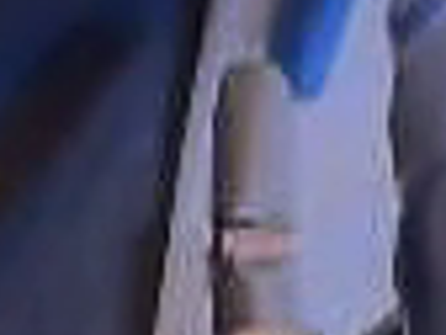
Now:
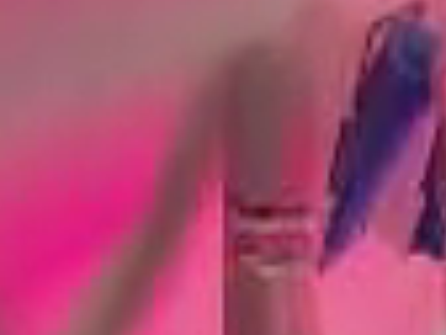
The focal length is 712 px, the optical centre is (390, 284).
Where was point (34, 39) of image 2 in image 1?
out of view
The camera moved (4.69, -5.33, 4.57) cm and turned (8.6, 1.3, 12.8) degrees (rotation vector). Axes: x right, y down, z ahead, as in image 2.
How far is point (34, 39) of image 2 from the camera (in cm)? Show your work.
Match in image 1: out of view, so can't triangulate
Depth by eye ≈ 8.4 cm
